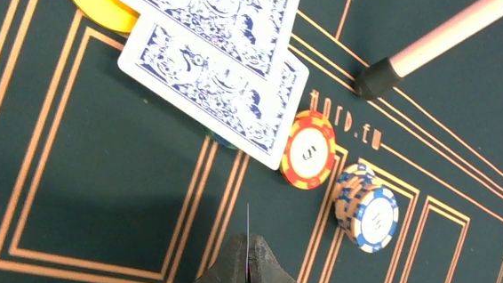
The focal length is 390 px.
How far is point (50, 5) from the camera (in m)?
0.14
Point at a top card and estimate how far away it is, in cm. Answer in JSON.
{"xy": [237, 11], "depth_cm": 18.3}
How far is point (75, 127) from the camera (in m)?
0.16
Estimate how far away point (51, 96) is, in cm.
15.0
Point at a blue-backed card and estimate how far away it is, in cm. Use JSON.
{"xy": [243, 106], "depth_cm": 18.3}
